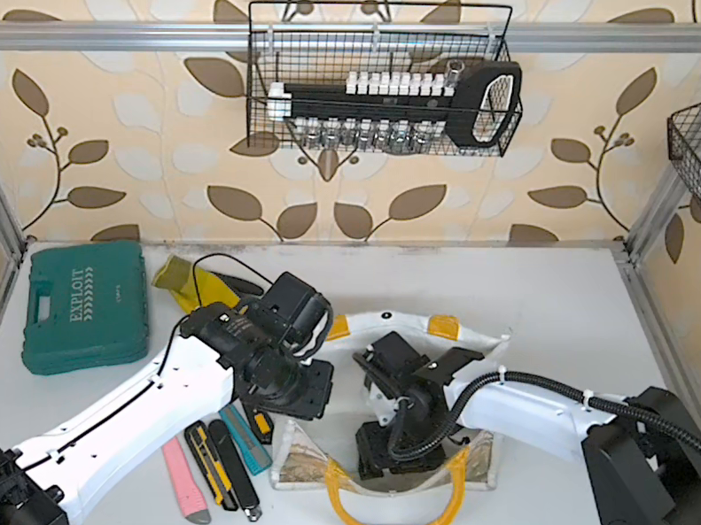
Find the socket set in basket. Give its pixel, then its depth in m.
(471, 104), 0.845 m
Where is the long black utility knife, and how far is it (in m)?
(246, 497), 0.906 m
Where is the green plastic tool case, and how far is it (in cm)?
(85, 303), 108.1 cm
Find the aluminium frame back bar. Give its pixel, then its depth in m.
(222, 35), 0.935 m
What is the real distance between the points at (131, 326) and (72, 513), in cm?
62.1
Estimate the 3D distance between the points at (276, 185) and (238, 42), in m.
0.292
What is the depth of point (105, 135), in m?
1.084
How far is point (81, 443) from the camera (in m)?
0.478
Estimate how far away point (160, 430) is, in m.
0.516
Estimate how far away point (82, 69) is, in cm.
99.0
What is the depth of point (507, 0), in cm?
90.4
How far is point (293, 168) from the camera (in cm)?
113.4
